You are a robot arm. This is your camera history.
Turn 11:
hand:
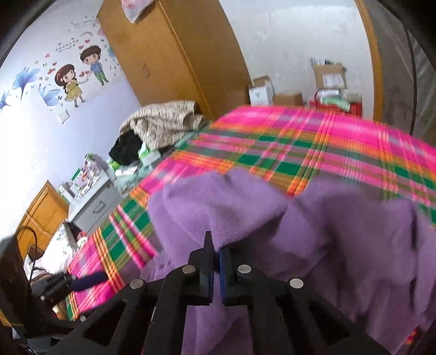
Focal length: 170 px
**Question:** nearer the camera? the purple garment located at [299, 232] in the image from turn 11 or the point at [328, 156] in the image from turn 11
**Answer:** the purple garment located at [299, 232] in the image from turn 11

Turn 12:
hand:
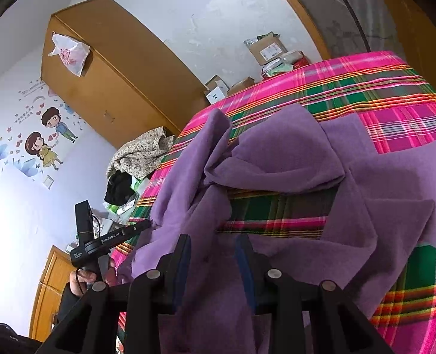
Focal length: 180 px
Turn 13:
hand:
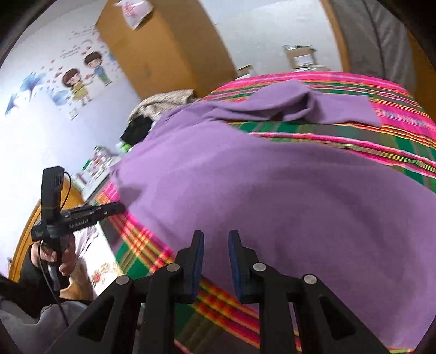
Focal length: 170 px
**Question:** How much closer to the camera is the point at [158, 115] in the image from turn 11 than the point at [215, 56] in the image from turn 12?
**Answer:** 42.4 cm

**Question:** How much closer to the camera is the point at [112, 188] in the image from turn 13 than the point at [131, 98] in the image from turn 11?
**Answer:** 84.4 cm

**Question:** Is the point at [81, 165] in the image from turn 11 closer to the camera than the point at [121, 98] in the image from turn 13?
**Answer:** yes

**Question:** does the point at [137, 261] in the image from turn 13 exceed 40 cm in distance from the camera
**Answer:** no

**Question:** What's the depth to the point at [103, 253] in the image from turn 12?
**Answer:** approx. 26.5 cm

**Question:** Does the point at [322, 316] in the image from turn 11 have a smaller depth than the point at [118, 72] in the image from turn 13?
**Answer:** yes

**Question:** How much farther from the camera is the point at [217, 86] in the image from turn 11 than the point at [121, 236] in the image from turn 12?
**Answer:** 61.9 cm

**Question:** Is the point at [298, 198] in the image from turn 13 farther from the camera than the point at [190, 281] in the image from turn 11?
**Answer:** yes

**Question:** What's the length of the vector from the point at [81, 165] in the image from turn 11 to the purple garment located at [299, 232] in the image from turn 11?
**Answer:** approx. 156.4 cm

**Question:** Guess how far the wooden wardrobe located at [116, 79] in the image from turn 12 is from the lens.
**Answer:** approx. 89.3 cm

